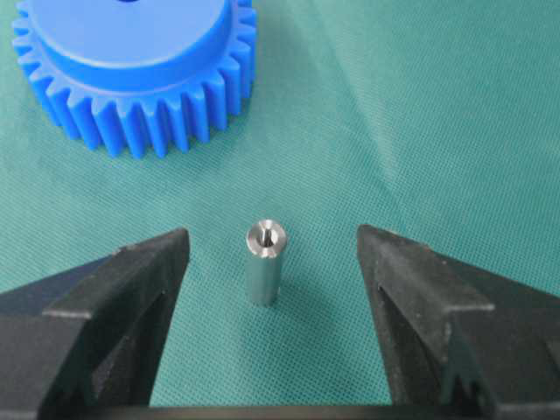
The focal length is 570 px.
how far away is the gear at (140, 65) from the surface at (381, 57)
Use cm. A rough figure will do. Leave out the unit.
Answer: 9
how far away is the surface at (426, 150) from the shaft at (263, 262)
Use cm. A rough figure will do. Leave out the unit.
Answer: 7
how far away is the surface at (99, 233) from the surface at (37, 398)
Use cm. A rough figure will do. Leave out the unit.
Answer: 11
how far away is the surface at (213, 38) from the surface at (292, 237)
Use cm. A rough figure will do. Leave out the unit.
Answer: 6
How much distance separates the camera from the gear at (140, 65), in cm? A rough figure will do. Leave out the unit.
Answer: 15
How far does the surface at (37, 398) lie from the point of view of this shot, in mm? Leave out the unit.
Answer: 67
